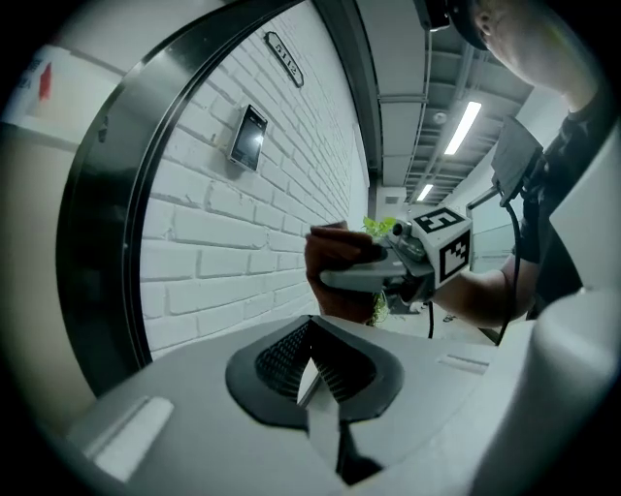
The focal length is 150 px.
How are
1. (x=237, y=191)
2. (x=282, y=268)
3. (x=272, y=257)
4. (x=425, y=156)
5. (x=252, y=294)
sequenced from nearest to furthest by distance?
1. (x=237, y=191)
2. (x=252, y=294)
3. (x=272, y=257)
4. (x=282, y=268)
5. (x=425, y=156)

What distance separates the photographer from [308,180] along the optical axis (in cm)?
59.1

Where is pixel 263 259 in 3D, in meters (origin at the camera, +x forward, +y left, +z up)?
(0.402, 0.135, -0.035)

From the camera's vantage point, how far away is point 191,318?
0.719ft

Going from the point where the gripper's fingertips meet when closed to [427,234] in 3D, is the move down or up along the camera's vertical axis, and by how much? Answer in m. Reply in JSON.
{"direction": "up", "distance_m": 0.067}

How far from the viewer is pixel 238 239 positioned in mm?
317

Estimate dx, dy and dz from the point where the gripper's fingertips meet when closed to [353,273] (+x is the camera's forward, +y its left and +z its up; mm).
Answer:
(51, -40, 23)

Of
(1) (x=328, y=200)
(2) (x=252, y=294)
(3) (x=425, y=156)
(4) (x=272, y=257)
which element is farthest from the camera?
(3) (x=425, y=156)

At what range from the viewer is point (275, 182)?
1.342 feet

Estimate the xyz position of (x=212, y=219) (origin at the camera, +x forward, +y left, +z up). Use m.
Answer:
(0.254, 0.193, 0.054)

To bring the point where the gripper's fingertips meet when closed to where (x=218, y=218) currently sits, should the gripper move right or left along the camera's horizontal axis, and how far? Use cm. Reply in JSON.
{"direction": "left", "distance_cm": 19.5}

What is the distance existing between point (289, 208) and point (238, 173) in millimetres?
224

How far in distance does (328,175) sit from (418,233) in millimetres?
771

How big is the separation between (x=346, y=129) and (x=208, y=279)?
1642 mm

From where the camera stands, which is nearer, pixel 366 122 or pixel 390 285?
pixel 390 285

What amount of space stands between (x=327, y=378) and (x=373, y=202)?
4.226 meters

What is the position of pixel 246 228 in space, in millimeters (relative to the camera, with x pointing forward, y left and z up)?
(337, 156, 45)

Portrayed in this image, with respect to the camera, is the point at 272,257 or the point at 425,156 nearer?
the point at 272,257

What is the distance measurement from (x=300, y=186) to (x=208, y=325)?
0.526m

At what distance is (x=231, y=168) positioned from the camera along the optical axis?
10.72 inches

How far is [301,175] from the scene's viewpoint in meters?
0.540

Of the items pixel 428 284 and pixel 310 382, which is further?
pixel 310 382

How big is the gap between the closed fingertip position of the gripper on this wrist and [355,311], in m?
0.075

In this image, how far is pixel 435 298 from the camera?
186 mm

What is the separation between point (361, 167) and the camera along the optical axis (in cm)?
226.1

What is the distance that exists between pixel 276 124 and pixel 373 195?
3967mm

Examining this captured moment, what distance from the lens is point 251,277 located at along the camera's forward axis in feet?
1.200
